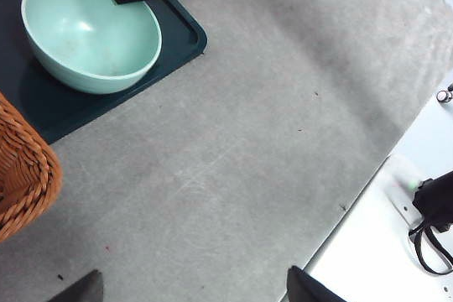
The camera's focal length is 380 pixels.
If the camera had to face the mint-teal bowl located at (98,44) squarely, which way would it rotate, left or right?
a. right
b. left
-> b. left
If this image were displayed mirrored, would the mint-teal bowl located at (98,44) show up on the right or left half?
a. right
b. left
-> a. right
